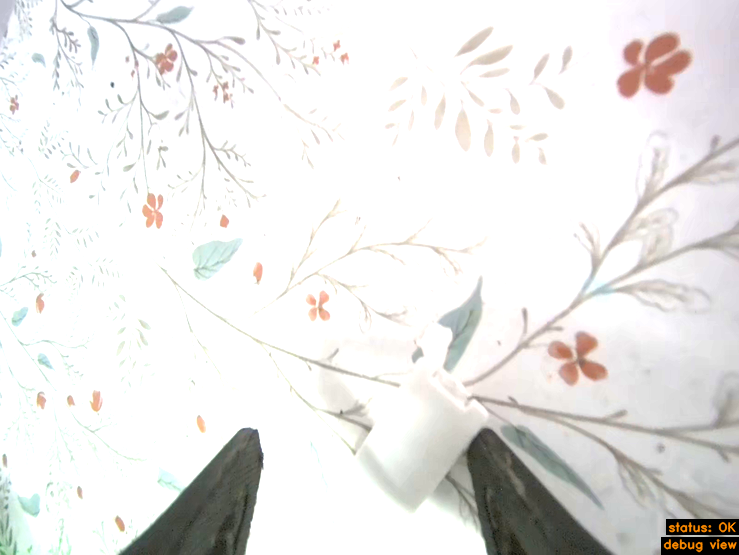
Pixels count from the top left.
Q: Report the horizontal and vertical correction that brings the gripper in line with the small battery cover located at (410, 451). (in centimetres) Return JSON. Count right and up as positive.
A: {"right_cm": 1.5, "up_cm": -0.6}
